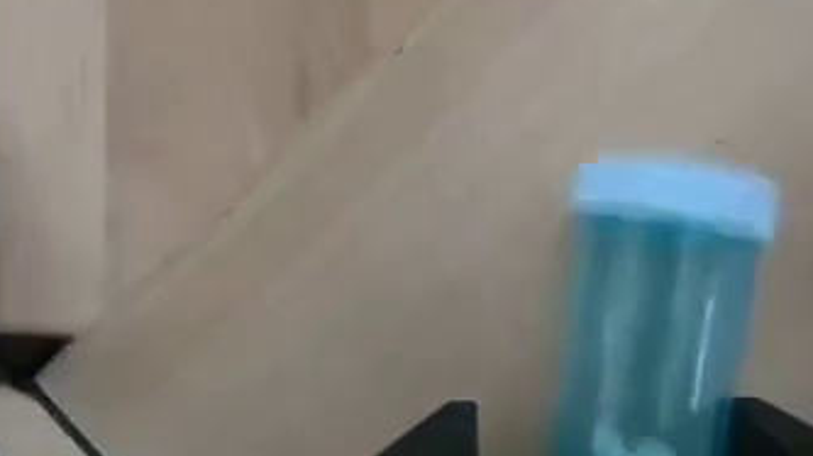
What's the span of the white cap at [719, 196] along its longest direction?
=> 2.7 cm.
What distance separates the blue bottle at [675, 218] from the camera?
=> 9.5 cm.
